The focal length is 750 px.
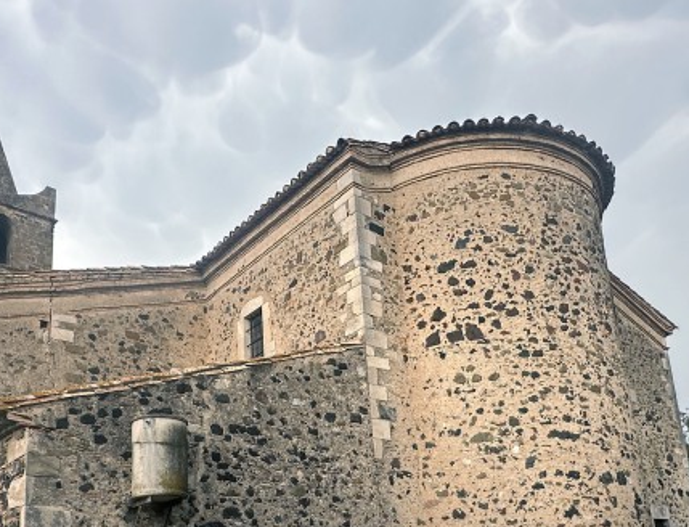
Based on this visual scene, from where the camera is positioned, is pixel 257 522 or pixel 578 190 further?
pixel 578 190

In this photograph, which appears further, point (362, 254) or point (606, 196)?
point (606, 196)

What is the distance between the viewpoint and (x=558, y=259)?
11925 millimetres

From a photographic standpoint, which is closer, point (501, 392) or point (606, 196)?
point (501, 392)

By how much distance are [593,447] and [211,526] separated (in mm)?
5534

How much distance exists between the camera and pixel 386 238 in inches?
482

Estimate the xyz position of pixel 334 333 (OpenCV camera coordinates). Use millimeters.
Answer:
(-166, 1105, 11823)

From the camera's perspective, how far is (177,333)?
15036 millimetres

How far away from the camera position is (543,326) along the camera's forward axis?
37.3 ft

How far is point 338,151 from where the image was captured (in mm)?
12441

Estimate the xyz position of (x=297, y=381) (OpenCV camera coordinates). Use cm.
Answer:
(-65, 163, 1029)

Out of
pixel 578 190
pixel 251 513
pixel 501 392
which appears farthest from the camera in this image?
pixel 578 190

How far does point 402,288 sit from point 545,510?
152 inches

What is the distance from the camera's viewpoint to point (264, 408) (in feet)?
31.9

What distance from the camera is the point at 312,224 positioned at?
42.5 ft

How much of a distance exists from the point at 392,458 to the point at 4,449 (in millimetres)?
5373

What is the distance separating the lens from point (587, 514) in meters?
10.4

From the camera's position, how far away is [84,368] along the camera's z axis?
13.7m

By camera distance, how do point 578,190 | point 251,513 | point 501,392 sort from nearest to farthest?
point 251,513 < point 501,392 < point 578,190

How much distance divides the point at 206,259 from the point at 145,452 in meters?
7.58

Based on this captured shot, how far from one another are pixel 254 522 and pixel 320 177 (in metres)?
6.05

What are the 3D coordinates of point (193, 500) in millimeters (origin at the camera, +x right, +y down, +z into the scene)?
(-1780, 2799, 8555)

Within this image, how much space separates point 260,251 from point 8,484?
23.9 ft
